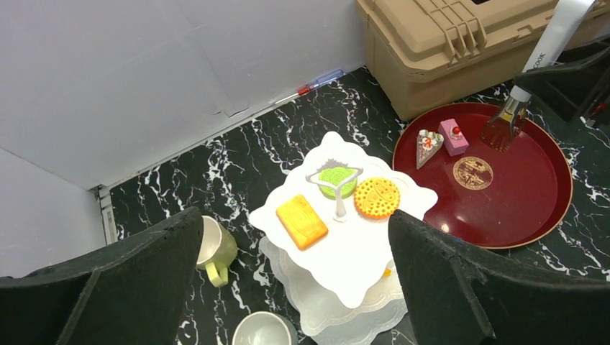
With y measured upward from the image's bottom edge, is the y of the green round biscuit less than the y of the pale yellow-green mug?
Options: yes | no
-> no
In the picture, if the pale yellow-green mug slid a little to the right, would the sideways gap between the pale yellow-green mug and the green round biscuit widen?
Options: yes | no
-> no
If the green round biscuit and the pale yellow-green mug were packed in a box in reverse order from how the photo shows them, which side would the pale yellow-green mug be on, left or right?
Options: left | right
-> right
